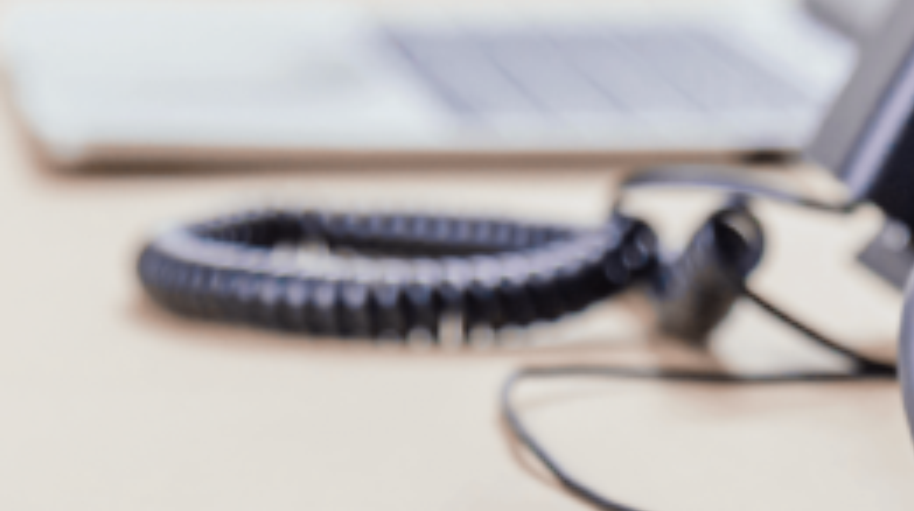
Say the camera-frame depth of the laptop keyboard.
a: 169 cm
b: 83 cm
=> b
